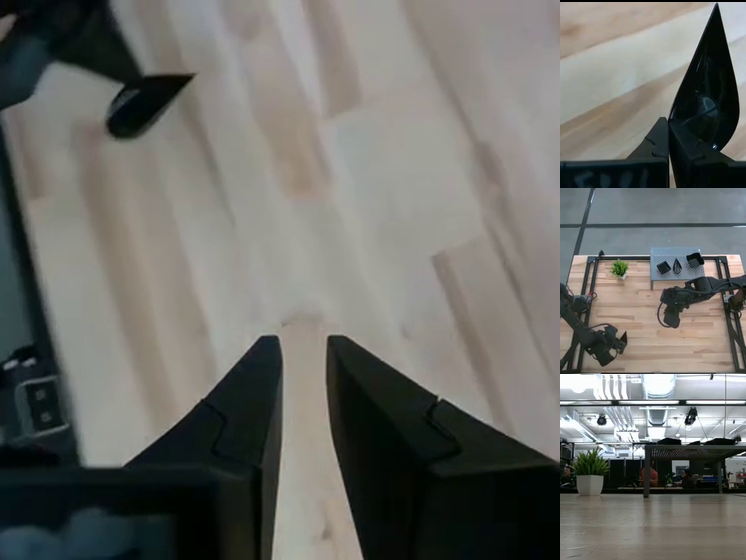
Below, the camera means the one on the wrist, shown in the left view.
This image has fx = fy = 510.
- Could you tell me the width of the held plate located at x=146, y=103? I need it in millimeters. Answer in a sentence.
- To grasp the held plate located at x=146, y=103, the gripper must open about 35 millimeters.
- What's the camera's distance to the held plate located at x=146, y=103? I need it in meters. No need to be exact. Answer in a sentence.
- Looking through the camera, the held plate located at x=146, y=103 is about 0.39 meters away.
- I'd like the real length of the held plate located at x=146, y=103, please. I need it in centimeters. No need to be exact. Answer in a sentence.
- Judging from the image, the held plate located at x=146, y=103 is about 6 centimeters long.
